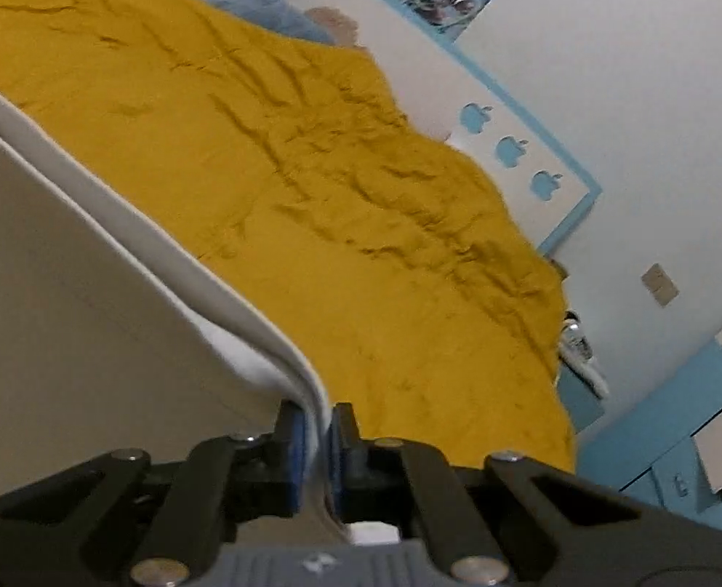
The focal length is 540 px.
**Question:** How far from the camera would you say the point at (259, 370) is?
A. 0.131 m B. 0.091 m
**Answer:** A

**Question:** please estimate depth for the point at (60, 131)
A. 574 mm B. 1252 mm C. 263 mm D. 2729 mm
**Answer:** A

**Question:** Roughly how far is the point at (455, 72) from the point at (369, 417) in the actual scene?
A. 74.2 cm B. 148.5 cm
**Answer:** B

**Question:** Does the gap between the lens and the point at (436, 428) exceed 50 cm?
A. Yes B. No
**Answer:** A

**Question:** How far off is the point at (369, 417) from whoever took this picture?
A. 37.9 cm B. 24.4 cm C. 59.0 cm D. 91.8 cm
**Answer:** C

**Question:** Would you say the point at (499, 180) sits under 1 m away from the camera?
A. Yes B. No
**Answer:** B

